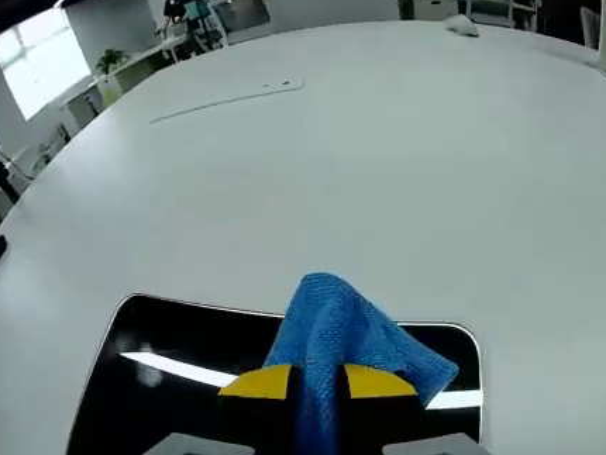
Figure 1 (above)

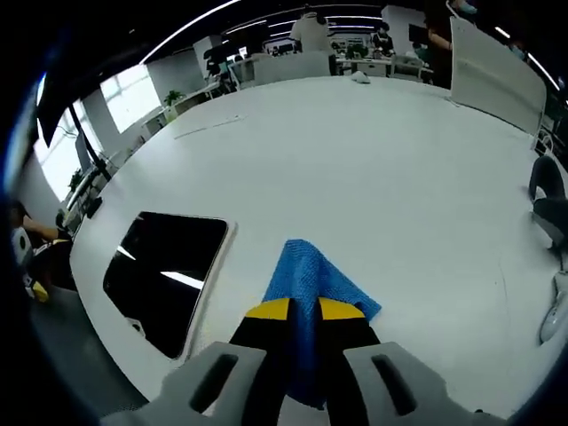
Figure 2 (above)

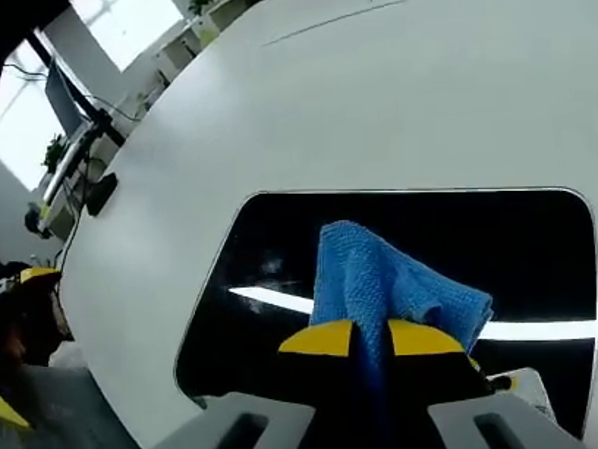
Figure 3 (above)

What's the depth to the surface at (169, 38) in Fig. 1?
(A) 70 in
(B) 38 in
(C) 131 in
C
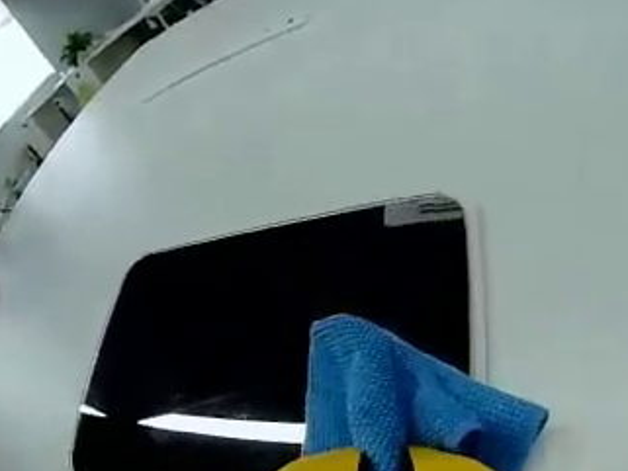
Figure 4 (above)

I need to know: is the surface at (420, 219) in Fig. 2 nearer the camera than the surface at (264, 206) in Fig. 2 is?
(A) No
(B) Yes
B
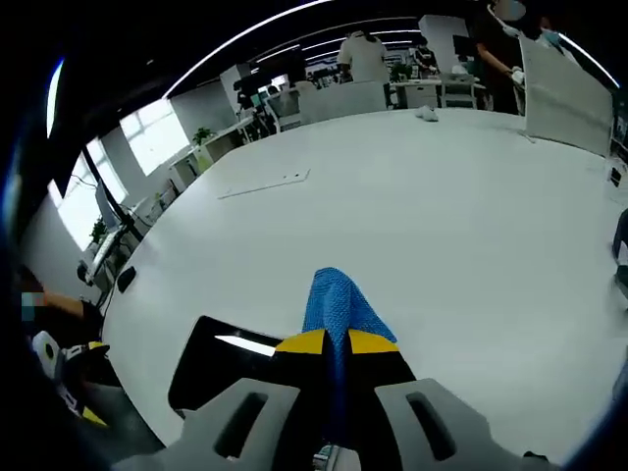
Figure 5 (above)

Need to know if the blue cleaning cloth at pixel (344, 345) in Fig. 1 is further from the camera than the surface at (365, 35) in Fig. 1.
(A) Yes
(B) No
B
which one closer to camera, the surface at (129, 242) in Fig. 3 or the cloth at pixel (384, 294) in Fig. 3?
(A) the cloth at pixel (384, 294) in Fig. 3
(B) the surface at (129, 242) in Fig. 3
A
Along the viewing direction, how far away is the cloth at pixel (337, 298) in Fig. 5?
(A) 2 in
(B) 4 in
B
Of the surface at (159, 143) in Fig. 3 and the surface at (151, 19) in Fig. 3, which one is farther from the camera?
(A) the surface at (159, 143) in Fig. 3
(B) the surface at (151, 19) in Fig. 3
B
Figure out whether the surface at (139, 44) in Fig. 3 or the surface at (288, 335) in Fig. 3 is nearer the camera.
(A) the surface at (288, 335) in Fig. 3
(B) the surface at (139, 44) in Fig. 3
A
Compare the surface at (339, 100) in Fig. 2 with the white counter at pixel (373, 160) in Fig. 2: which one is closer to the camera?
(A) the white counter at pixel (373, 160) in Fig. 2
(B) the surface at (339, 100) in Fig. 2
A
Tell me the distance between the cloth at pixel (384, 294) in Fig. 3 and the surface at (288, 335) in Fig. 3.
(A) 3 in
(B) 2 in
A
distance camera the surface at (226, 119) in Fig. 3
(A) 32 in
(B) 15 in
B
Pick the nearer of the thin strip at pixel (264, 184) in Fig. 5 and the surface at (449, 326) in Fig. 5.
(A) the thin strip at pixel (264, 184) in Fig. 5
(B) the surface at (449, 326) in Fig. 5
B
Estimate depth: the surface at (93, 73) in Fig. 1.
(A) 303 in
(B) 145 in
B
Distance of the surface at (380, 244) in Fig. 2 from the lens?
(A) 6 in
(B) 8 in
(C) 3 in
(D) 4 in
A
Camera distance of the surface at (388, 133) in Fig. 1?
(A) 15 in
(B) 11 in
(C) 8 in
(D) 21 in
B
